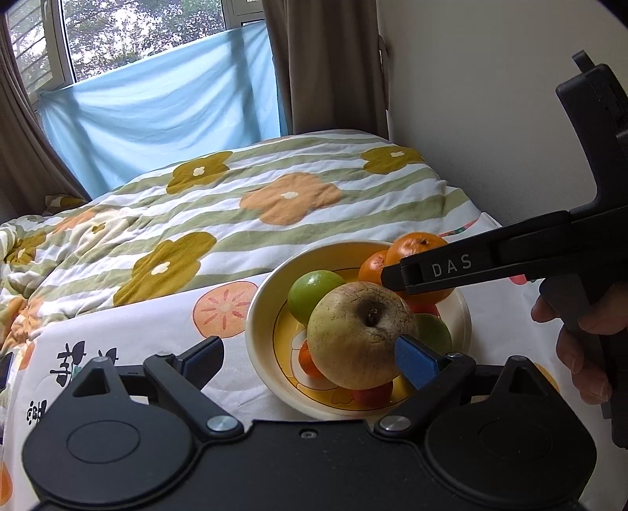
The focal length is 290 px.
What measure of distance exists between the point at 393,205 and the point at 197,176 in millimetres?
740

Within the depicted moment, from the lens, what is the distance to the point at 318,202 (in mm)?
800

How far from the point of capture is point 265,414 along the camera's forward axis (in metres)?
0.23

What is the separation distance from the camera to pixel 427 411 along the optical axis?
65 mm

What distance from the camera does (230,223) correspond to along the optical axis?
0.76 meters

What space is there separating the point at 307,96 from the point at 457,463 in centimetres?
145.5

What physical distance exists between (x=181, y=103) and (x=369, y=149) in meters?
0.98

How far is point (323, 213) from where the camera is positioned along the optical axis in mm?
760

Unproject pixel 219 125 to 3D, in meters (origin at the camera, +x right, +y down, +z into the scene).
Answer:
(-0.466, -0.768, 1.343)

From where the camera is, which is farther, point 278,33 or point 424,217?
point 278,33

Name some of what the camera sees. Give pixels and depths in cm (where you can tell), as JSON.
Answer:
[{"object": "small mandarin", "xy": [371, 267], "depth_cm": 27.2}, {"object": "green fruit", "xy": [314, 295]}, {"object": "big brown apple", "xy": [357, 334], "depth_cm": 16.7}, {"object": "orange", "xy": [416, 246]}, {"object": "cream bowl", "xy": [255, 315], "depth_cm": 26.4}]

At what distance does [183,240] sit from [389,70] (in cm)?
116.7

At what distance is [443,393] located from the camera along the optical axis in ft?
0.24

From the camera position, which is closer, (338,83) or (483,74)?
(483,74)

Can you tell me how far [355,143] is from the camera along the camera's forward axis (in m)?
1.09

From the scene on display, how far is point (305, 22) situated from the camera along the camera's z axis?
93.6 centimetres

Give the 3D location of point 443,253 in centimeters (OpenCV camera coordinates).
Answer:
(6.0, -0.9, 12.1)

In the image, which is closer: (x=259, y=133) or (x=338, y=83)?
(x=338, y=83)
